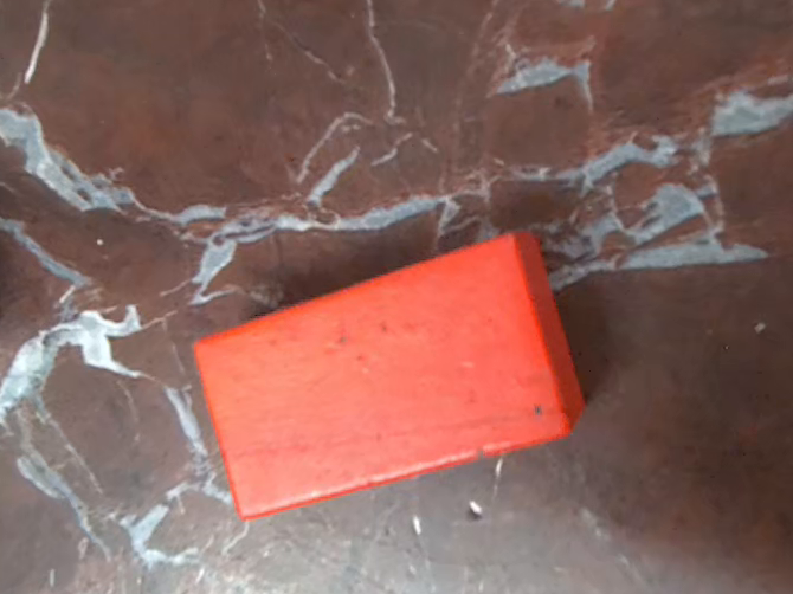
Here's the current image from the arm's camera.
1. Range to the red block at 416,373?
12.5 cm
